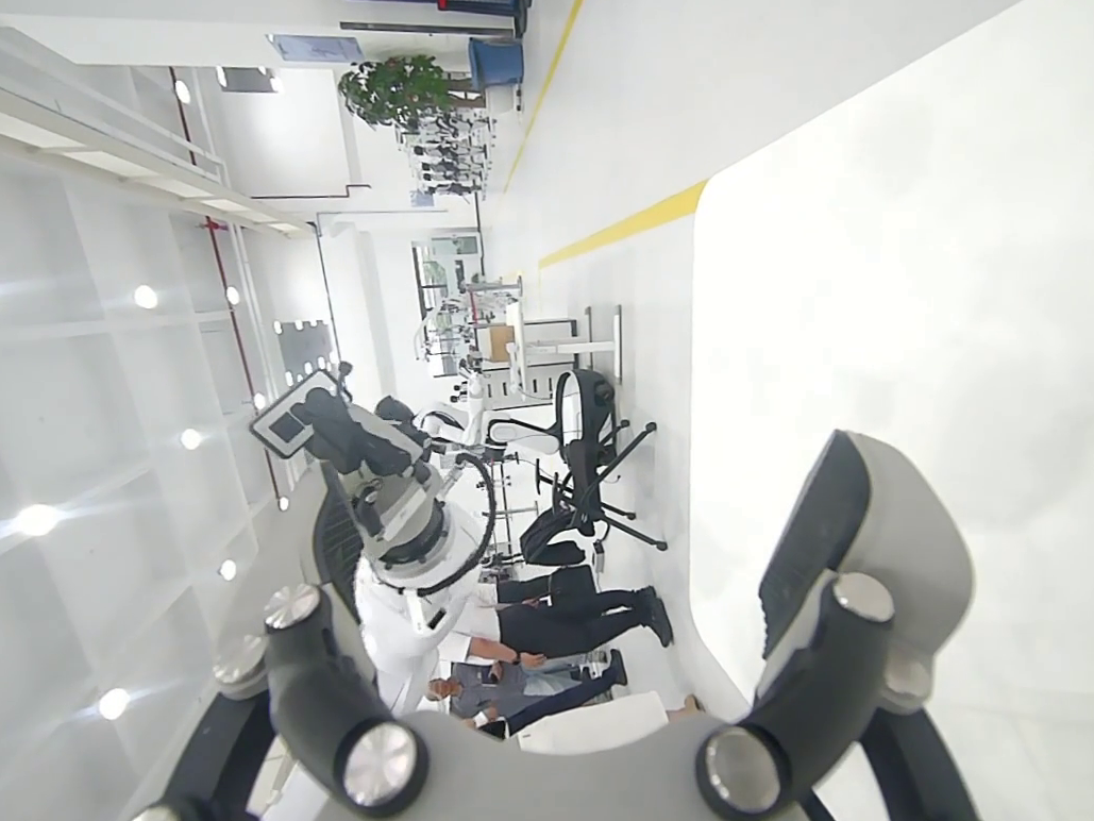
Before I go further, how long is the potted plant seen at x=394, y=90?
104 centimeters
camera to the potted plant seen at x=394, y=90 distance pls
467 centimeters
